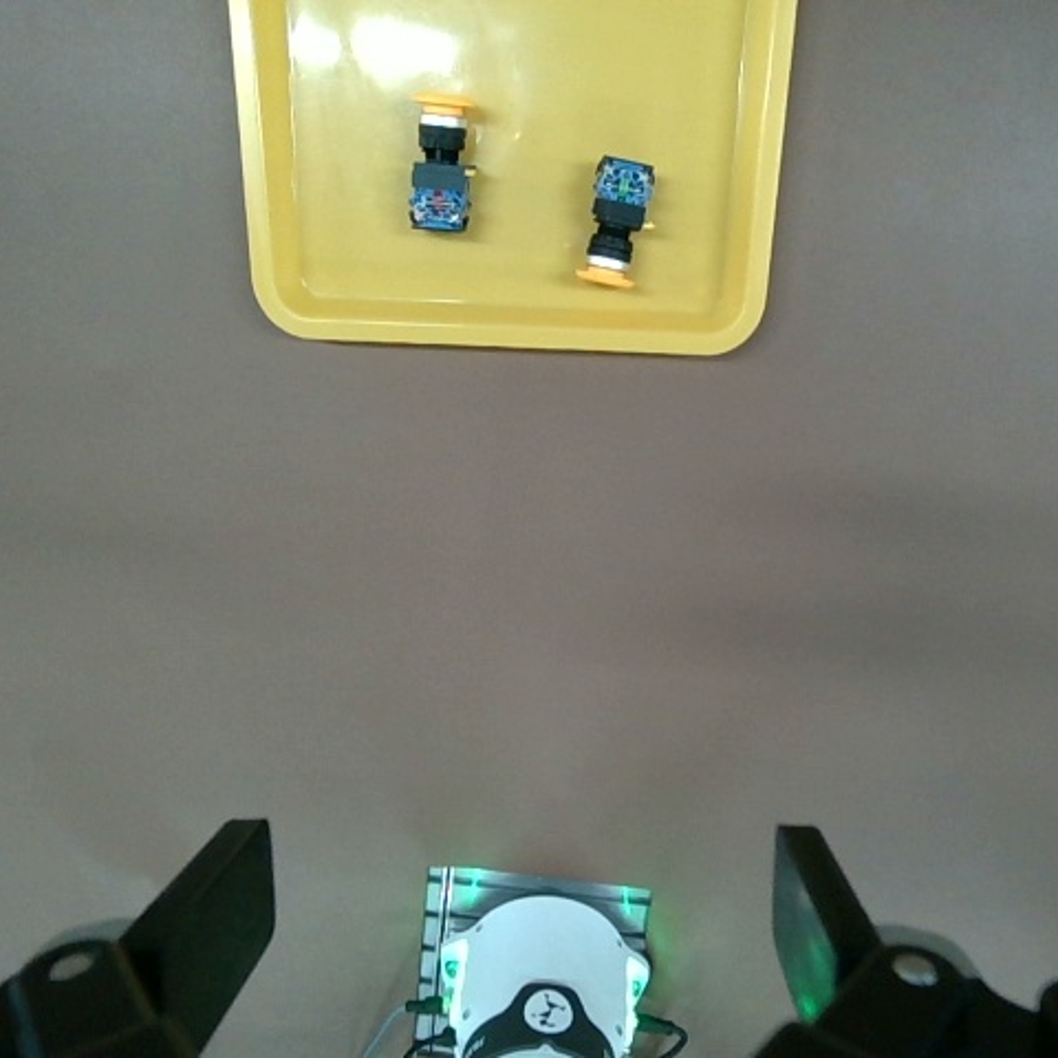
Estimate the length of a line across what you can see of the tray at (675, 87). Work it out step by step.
Physical span ≈ 33.4 cm
Edge pixels: (245, 177), (776, 177)
Span in the image = 776 - 245 = 531 px
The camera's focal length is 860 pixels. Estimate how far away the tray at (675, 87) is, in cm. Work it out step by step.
Depth = focal length × physical span / span in the image = 860 × 33.4 / 531 = 54.1 cm
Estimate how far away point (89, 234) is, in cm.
56.9
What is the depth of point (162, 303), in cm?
58.3
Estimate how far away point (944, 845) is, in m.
0.717
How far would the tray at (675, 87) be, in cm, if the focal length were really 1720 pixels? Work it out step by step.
Depth = focal length × physical span / span in the image = 1720 × 33.4 / 531 = 108.2 cm
